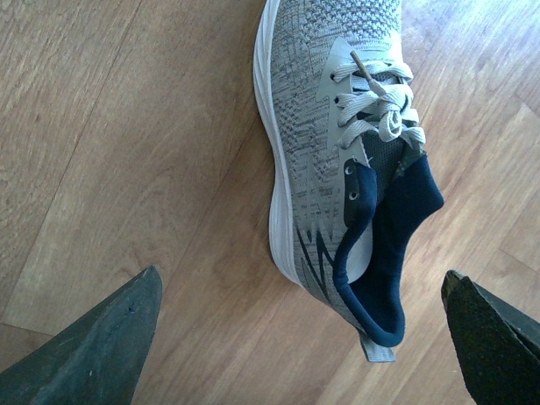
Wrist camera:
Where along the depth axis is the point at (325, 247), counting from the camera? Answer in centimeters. 22.6 centimeters
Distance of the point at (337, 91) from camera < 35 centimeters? yep
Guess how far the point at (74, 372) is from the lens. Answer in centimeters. 6.2 centimeters
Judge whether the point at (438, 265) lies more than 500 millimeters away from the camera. nope
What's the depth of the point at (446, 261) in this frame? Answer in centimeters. 37.7 centimeters
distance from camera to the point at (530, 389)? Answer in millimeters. 70 millimeters
